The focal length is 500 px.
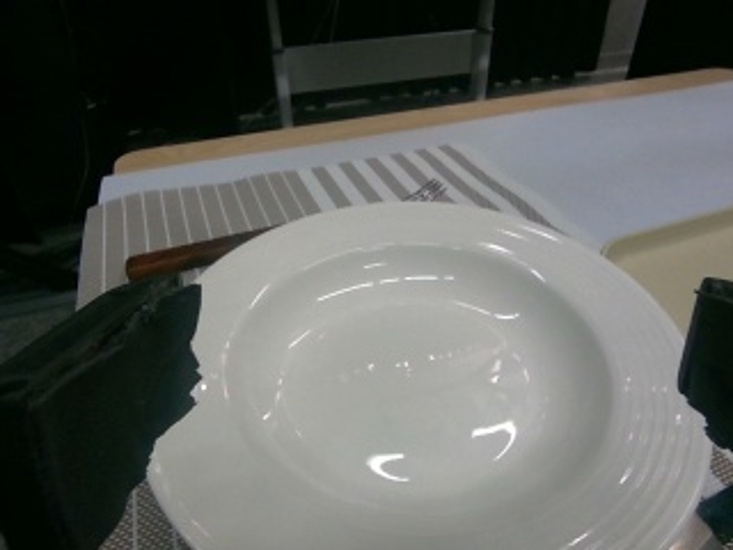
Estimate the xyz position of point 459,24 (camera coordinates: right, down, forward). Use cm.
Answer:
(35.9, -96.9, 189.2)

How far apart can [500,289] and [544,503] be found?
11.1 centimetres

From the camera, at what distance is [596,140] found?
1.418 feet

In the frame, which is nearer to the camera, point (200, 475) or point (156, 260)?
point (200, 475)

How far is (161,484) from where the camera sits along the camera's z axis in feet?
0.522

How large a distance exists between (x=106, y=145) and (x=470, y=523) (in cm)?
154.1

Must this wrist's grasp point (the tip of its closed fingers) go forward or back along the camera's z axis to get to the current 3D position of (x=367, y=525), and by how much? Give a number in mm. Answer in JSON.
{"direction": "forward", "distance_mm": 51}

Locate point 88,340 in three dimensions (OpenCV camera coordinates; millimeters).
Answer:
(-37, 9, 67)

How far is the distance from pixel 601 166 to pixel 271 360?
0.316 metres

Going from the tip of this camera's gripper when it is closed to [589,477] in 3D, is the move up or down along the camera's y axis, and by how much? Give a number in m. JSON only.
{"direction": "down", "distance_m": 0.060}

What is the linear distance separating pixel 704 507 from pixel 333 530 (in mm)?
133

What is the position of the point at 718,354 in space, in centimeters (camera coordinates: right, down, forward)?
(5.8, 1.3, 7.9)

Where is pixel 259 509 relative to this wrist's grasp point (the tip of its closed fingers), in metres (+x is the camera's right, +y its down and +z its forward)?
(-0.049, 0.068, 0.047)

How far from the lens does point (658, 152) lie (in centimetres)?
41.3

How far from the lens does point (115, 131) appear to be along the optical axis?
1.633m

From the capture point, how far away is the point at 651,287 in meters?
0.267

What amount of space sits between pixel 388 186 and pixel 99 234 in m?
0.197

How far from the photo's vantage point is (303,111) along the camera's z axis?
2.045 metres

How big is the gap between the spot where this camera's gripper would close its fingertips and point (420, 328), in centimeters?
13.1

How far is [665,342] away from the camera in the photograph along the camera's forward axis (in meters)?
0.193

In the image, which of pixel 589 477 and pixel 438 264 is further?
pixel 438 264

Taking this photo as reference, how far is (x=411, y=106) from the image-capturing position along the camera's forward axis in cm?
210.5

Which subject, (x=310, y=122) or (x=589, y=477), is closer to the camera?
(x=589, y=477)

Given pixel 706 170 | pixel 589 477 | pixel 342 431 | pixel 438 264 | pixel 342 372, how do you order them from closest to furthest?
1. pixel 589 477
2. pixel 342 431
3. pixel 342 372
4. pixel 438 264
5. pixel 706 170

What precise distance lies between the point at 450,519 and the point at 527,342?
9.4 centimetres

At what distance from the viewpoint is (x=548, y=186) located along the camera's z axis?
368mm

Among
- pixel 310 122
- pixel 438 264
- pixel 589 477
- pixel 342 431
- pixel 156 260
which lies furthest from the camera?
pixel 310 122
